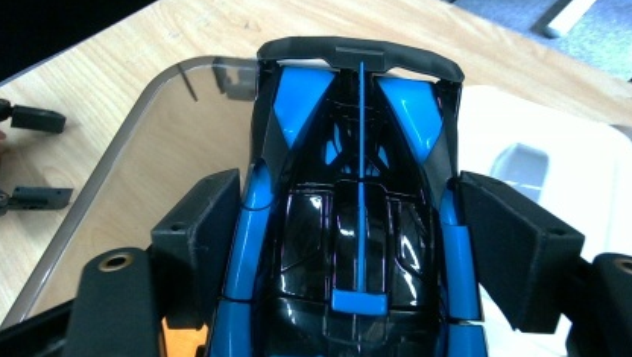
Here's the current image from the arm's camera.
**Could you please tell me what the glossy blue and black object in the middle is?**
A toy car

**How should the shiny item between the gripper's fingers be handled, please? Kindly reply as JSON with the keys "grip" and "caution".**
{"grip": "hold it gently by both sides", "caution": "avoid squeezing hard or scratching the glossy surface"}

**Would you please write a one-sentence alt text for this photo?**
A blue and black toy car sits between dark gripper fingers above a light wooden table.

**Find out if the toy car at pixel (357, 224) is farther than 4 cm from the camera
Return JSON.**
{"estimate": true}

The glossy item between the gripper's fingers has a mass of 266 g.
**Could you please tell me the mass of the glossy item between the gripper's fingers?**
The glossy item has a mass of 266 g.

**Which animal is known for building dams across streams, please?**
The beaver

